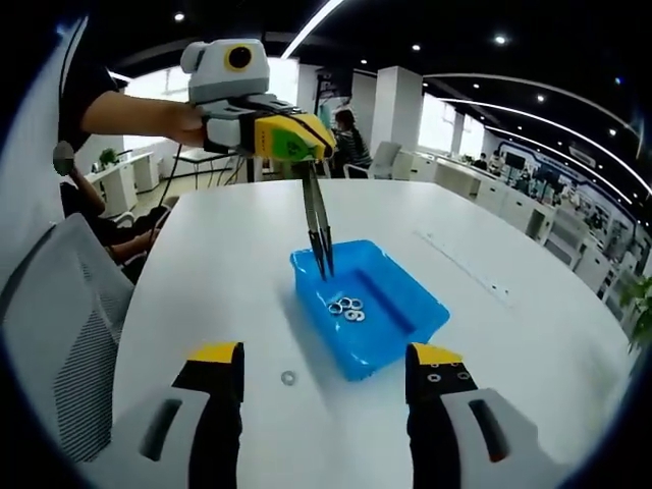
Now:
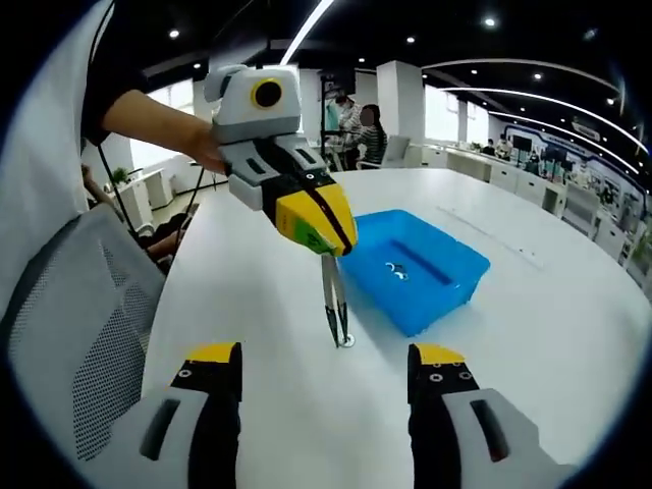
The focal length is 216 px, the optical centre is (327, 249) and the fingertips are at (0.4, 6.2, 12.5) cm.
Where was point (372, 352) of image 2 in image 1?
[313, 393]
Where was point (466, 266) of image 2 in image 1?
[425, 314]
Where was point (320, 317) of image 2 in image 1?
[271, 348]
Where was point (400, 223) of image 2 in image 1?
[366, 256]
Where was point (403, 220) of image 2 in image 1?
[369, 253]
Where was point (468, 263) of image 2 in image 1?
[427, 312]
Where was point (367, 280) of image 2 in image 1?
[321, 315]
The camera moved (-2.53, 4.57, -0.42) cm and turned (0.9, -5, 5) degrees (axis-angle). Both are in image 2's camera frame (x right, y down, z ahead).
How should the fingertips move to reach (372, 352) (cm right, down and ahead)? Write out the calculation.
In image 1: (313, 393)
Lens distortion: too large to triangulate
Depth by eye ≈ 16.9 cm
Right of the camera ≈ 3.9 cm
Down from the camera ≈ 9.0 cm
From the fingertips = (right, down, depth) - fingertips = (3.9, 9.0, 16.9) - (0.4, 6.2, 12.5) = (3.5, 2.8, 4.4) cm
Between the fingers? no
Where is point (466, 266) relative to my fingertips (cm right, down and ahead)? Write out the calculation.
In image 1: (425, 314)
Lens distortion: noticeable, but triangulation still works here
Without the rotation = (425, 314) rotated by (-0.9, 5, -5) degrees = (455, 311)
Parallax in y = 311 - 266 = 45 px
Pixels from centre = 311 - 249 = 62 px
Depth = (focal length * move down - pixels from centre * move ahead) / parallax = (216 * 4.57 - 62 * (-0.42)) / 45 = (987.12 - (-26.04)) / 45 = 1013.16 / 45 = 22.5 cm
Right of the camera ≈ 17.0 cm
Down from the camera ≈ 2.1 cm
From the fingertips = (right, down, depth) - fingertips = (17.0, 2.1, 22.5) - (0.4, 6.2, 12.5) = (16.6, -4.1, 10.0) cm
Between the fingers? no
